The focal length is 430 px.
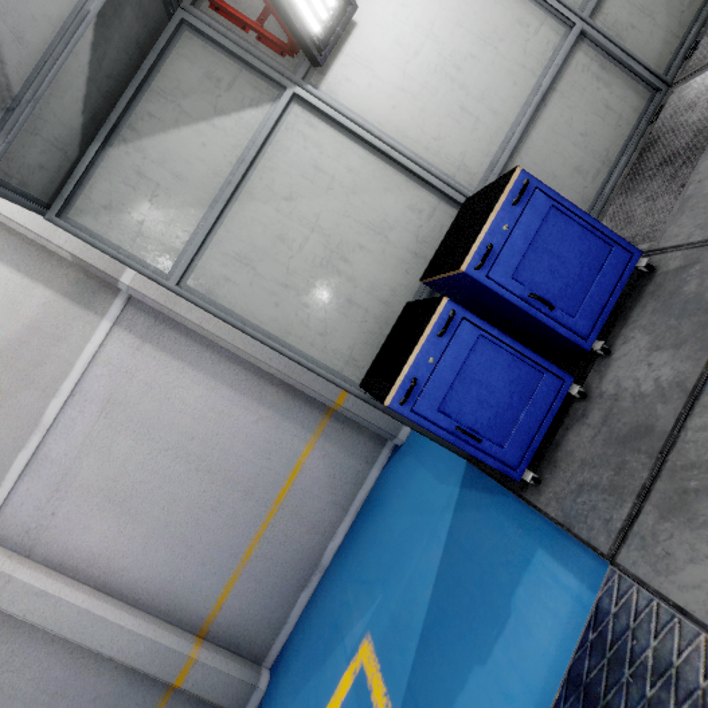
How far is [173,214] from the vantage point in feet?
11.1

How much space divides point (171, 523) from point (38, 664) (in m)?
2.29

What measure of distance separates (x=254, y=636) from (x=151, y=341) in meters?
4.12

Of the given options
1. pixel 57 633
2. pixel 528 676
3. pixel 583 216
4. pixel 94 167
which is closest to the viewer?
pixel 528 676

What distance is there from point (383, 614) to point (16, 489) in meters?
4.58

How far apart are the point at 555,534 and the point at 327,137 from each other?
345cm

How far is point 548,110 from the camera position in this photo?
3.91m

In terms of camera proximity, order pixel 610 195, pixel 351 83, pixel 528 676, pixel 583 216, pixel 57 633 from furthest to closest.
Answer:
1. pixel 57 633
2. pixel 610 195
3. pixel 351 83
4. pixel 583 216
5. pixel 528 676

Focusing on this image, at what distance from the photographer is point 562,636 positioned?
2.57 metres

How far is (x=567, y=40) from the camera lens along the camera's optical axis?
3.84 metres

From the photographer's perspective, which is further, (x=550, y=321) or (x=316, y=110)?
(x=316, y=110)

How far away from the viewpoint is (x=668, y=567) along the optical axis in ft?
6.74

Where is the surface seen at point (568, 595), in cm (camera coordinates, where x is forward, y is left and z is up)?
(266, -125, -140)

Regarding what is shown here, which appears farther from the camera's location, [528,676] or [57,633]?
[57,633]

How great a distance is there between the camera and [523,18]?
380 centimetres

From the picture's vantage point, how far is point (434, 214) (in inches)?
149

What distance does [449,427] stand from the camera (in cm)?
284

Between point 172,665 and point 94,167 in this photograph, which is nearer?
point 94,167

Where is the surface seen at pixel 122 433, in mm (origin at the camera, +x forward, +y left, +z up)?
(5381, 2932, -990)

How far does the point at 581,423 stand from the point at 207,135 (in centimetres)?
354

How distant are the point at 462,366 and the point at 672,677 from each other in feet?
5.49

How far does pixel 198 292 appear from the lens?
3.46 meters

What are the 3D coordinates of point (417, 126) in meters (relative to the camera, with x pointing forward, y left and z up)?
(3.69, -0.55, 2.00)
